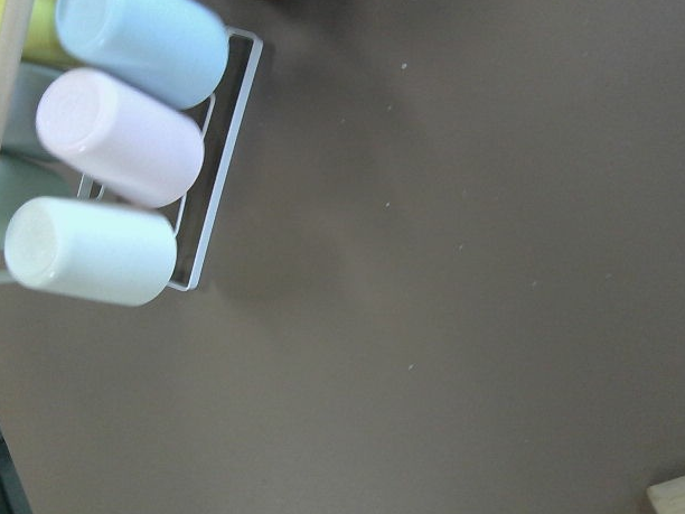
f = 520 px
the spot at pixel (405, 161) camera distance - 414 mm
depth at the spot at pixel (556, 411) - 395 mm
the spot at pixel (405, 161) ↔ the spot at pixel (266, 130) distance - 122 mm
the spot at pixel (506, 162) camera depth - 396 mm
